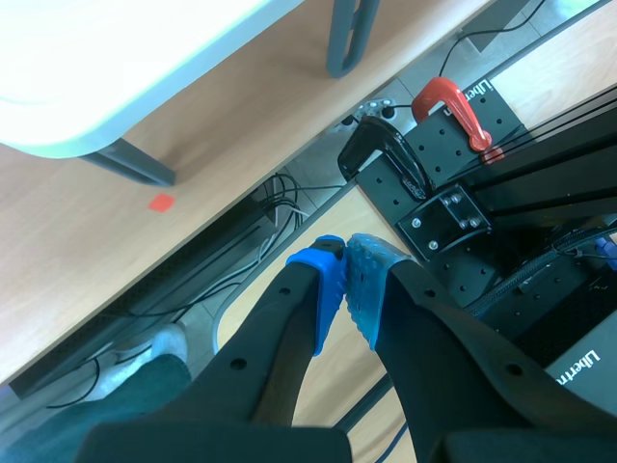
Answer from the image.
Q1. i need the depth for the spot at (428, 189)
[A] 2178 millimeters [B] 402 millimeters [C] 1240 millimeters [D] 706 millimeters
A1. B

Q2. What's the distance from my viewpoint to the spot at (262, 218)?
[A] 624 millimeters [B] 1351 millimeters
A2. A

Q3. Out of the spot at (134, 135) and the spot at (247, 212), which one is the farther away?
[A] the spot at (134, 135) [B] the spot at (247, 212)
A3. B

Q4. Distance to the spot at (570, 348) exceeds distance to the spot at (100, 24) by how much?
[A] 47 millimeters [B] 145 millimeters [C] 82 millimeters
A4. B

